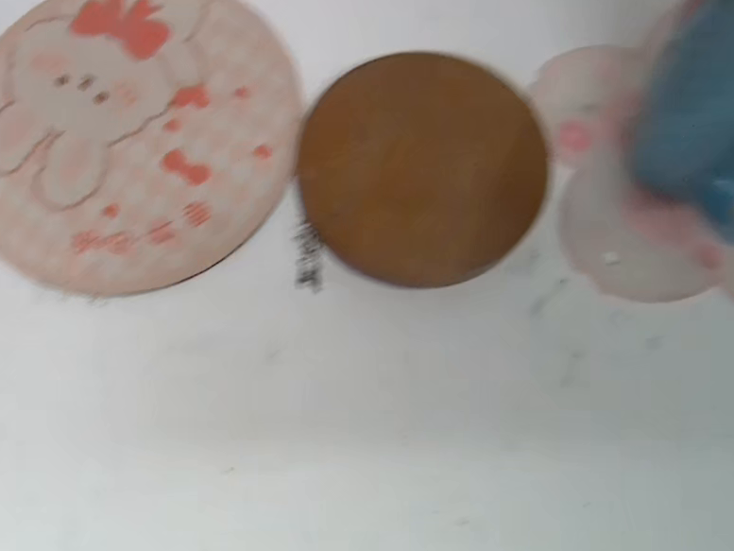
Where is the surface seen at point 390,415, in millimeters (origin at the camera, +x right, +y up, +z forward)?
(8, -55, 275)

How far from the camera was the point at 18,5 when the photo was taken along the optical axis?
335 mm

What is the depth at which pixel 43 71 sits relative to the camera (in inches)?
12.49

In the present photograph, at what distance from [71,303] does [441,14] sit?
23.0 centimetres

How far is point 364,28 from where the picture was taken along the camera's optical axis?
35.5 centimetres

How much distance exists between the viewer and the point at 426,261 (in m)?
0.297

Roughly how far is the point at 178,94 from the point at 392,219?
123mm

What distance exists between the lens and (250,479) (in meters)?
0.254

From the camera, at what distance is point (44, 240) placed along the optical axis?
27.9cm

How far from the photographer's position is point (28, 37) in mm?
325

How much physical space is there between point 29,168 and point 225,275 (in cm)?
11.4

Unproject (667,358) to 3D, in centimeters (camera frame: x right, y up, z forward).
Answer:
(11.4, -3.4, 30.4)

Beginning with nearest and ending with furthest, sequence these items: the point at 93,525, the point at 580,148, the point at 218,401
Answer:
the point at 93,525 < the point at 218,401 < the point at 580,148

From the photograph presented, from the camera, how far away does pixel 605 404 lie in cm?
29.2

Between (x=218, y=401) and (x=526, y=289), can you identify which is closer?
(x=218, y=401)

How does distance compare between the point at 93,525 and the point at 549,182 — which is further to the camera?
the point at 549,182

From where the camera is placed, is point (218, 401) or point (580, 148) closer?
point (218, 401)

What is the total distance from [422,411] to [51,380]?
16.0cm

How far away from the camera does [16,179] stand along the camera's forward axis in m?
0.290

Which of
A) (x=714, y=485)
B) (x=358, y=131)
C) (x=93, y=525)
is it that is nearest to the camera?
(x=93, y=525)

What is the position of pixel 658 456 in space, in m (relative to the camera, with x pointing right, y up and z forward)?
(0.107, -0.068, 0.286)

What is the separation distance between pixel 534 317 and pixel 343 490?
0.351 feet

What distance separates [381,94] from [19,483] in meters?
0.235
